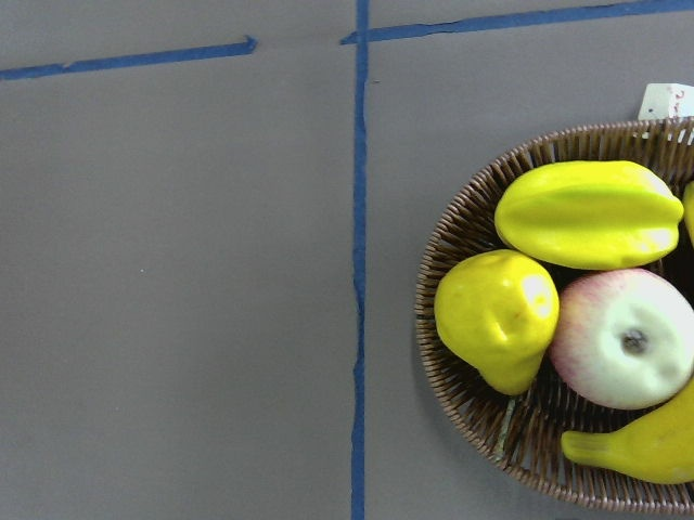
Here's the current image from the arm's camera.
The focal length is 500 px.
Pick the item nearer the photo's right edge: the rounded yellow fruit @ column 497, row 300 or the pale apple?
The pale apple
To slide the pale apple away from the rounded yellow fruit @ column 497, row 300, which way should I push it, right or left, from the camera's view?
Right
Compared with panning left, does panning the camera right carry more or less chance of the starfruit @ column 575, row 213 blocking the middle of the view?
More
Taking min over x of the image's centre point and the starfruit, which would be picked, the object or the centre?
The centre
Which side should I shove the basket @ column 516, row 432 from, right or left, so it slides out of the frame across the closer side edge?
Left
